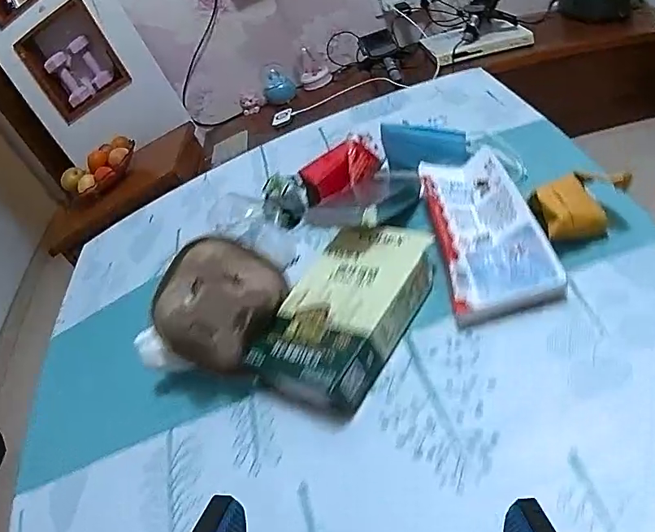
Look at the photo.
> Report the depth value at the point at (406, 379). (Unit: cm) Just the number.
33
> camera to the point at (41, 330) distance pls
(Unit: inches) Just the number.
83
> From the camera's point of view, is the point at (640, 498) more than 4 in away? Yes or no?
Yes.
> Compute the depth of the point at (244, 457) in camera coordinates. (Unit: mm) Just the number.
333
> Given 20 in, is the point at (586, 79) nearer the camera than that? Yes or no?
No.
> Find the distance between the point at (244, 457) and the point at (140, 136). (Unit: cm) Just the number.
158
